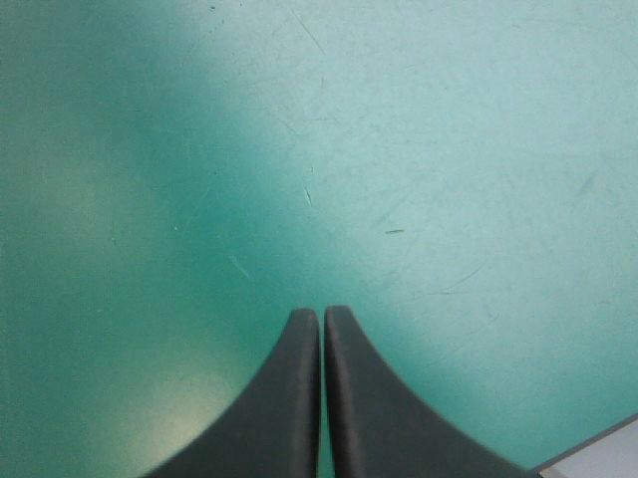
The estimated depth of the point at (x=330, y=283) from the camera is 26.8 cm.
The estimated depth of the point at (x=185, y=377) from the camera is 26.8 cm.
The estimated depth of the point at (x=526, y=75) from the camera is 27.8 cm.
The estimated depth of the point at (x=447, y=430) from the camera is 6.8 cm.
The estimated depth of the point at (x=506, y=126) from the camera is 27.3 cm.
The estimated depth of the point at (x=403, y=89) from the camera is 28.6 cm.
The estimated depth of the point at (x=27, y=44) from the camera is 33.0 cm.
